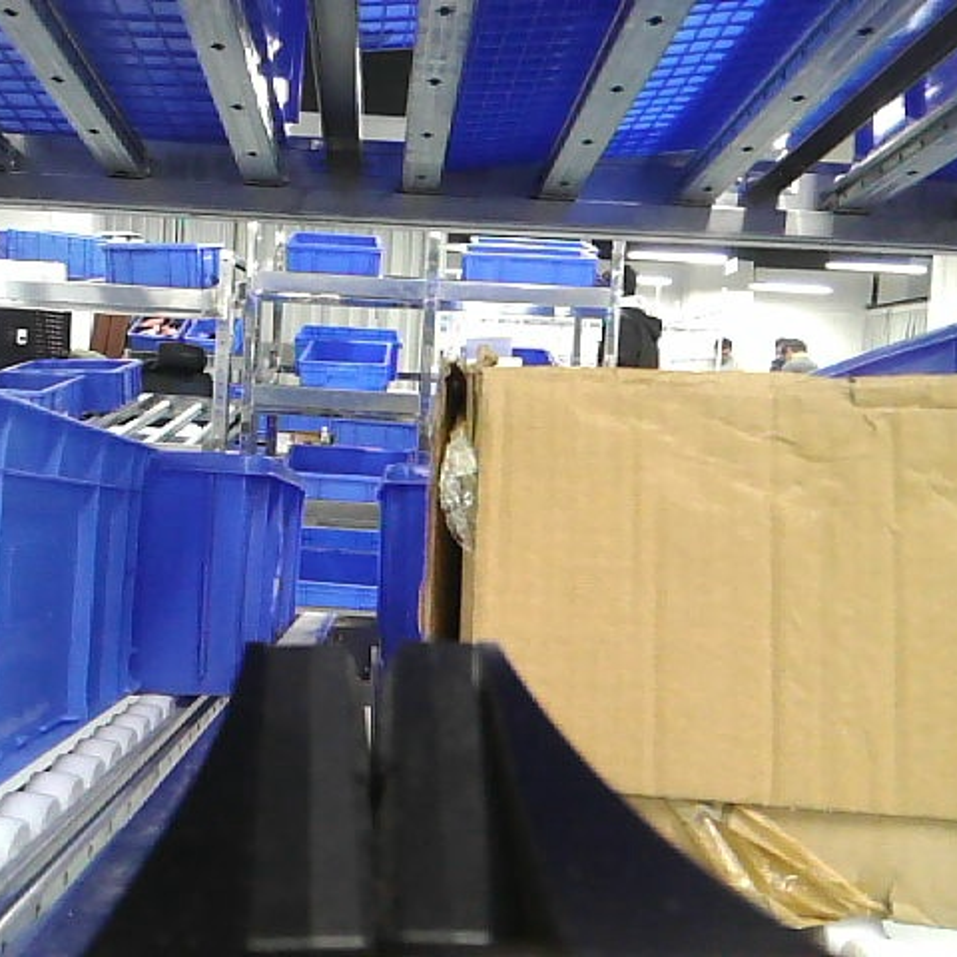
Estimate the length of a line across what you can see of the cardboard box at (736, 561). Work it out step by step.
True size ≈ 15.6 cm
Edge pixels: (734, 802), (739, 373)
Size in the image = √((739 - 734)² + (802 - 373)²) = 429 px
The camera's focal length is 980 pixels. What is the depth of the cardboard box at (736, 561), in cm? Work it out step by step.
Distance from the camera = focal length × true size / size in the image = 980 × 15.6 / 429 = 35.6 cm
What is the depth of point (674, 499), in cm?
37.0
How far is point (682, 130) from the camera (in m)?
1.007
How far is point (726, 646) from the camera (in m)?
0.361
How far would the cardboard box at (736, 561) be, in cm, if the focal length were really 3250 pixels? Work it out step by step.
Distance from the camera = focal length × true size / size in the image = 3250 × 15.6 / 429 = 118.2 cm
